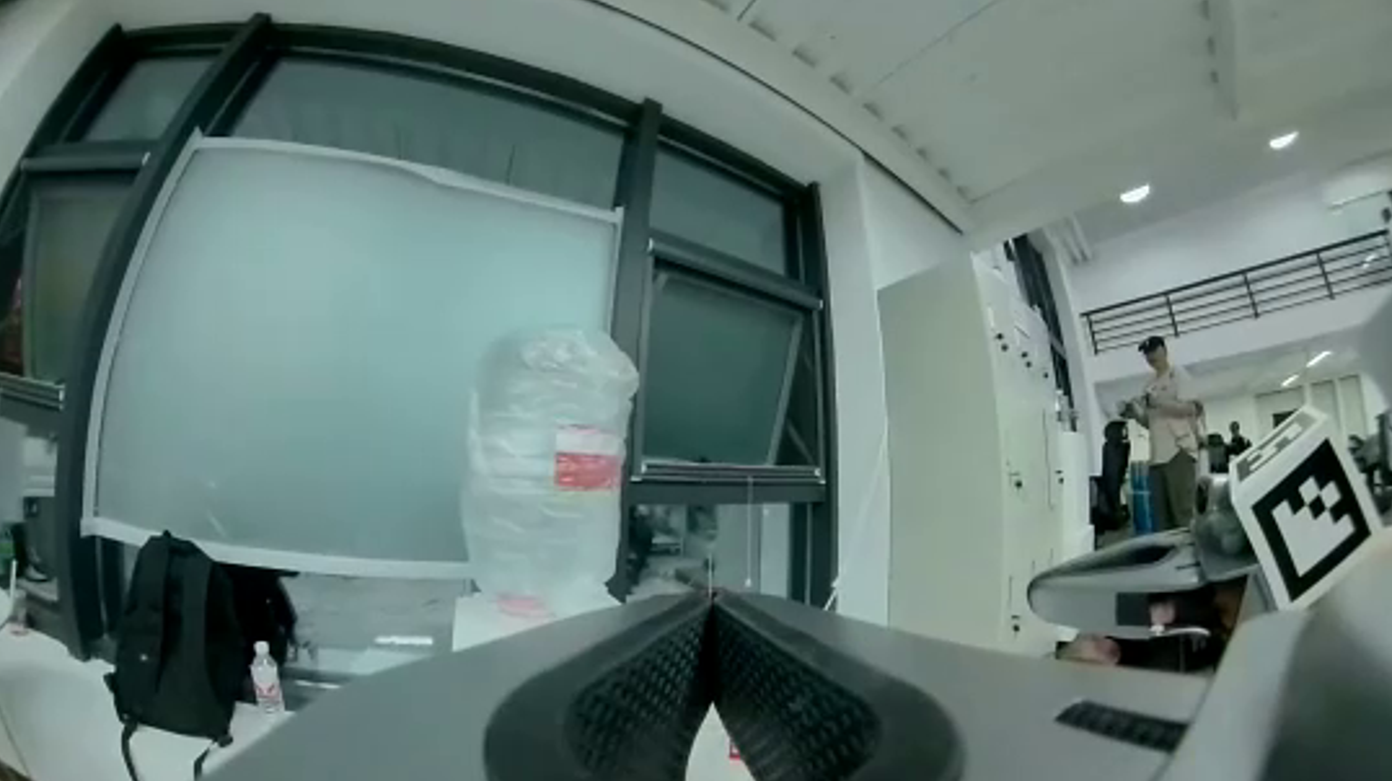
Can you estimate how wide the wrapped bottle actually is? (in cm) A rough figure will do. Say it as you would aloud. twenty-four centimetres
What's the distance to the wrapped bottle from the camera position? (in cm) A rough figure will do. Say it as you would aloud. fifty-four centimetres
